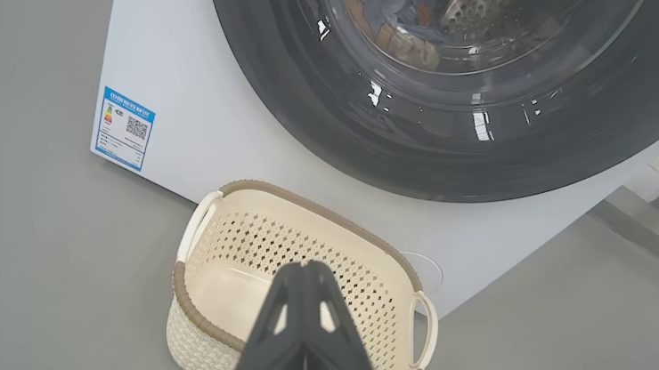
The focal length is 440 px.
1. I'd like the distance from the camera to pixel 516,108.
43.4 centimeters.
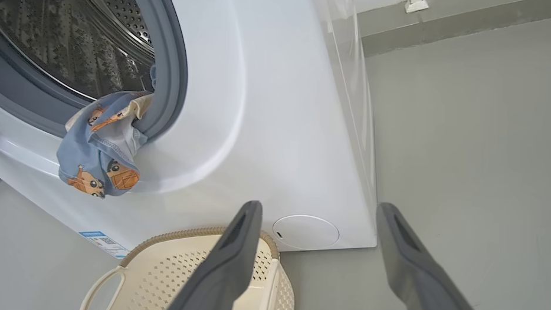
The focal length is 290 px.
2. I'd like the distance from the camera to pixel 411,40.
87.1 centimeters.
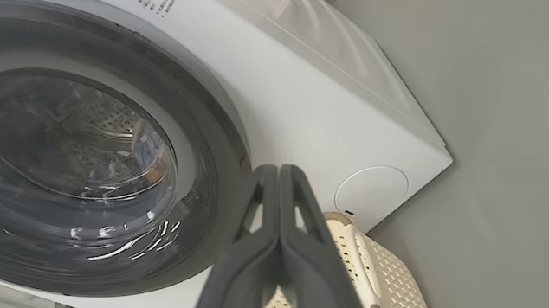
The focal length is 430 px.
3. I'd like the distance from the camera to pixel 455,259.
52.8 centimeters.
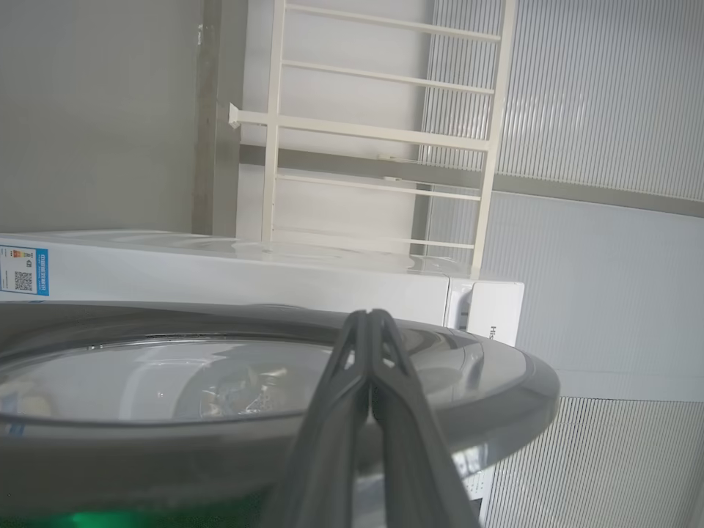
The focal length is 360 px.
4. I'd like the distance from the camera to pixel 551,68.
109.9 centimeters.
